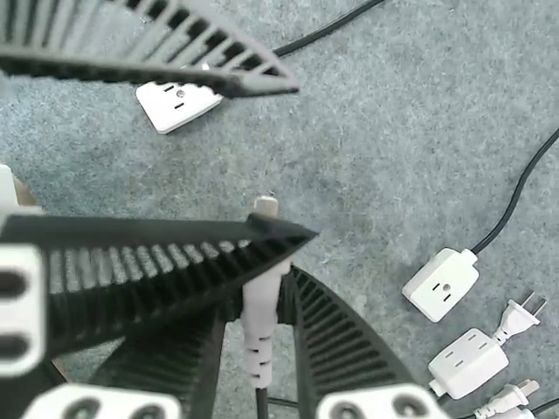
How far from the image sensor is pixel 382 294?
0.295 metres

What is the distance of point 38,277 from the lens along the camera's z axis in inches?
2.54

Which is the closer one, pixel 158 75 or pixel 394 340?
pixel 158 75

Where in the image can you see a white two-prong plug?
(261,336)

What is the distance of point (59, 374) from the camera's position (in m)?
0.268

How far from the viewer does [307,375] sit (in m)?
0.080

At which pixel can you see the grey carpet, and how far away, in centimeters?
[393, 131], 29.1 centimeters

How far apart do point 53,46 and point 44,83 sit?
9.24 inches

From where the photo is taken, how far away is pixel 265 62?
83 mm

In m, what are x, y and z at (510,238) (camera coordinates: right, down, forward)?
(0.174, 0.022, 0.309)

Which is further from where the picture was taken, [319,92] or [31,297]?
[319,92]

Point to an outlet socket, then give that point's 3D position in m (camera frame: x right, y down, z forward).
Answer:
(178, 103), at (-0.069, -0.068, 0.250)

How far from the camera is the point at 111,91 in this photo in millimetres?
262

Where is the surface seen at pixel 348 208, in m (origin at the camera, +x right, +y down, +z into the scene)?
(0.045, -0.001, 0.288)

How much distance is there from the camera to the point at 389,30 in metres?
0.287

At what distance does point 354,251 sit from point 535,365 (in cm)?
18.0

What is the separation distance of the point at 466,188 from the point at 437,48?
0.349ft

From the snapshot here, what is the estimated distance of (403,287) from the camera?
0.296 meters

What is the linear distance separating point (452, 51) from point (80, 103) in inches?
10.43

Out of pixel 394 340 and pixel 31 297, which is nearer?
pixel 31 297
